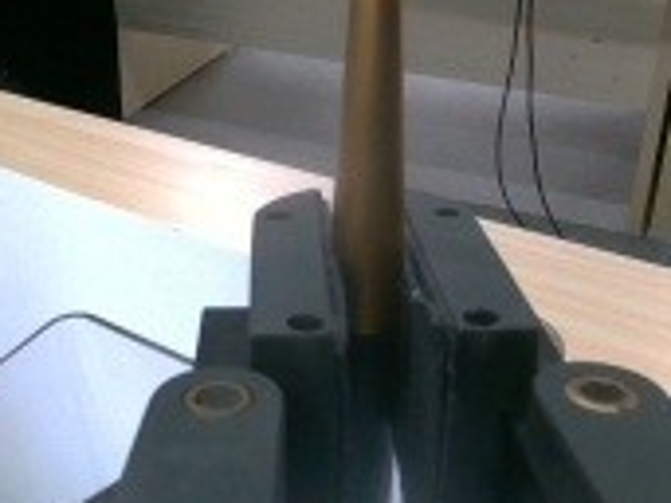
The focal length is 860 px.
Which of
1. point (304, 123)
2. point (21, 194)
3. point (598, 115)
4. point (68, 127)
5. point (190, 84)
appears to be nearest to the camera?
point (21, 194)

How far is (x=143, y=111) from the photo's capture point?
80.15 inches

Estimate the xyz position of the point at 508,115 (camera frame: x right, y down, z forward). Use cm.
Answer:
(31.4, -25.0, 157.9)

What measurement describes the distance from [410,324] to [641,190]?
4.961 feet

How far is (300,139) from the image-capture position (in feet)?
6.12

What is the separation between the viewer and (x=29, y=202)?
1.385 ft

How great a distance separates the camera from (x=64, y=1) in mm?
1345

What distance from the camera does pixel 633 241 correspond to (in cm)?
153.3

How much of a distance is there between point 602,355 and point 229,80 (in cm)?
189.8

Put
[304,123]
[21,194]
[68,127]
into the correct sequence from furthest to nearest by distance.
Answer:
[304,123]
[68,127]
[21,194]

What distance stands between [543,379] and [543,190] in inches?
62.31

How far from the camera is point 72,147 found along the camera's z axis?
51.5cm

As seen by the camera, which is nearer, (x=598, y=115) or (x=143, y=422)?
(x=143, y=422)

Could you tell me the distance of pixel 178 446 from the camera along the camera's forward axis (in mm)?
64

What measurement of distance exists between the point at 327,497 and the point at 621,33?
1.41 m

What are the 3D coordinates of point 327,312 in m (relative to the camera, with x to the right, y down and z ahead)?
(-0.001, 0.006, 0.081)

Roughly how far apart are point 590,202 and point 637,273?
1250 mm

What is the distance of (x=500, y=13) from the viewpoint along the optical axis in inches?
56.33

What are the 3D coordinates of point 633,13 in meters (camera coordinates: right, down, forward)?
(0.460, -0.370, 1.336)

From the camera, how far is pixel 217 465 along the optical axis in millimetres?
62

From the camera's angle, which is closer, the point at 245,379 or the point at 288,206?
the point at 245,379

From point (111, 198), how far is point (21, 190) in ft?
0.17

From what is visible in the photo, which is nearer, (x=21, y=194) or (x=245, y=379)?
(x=245, y=379)
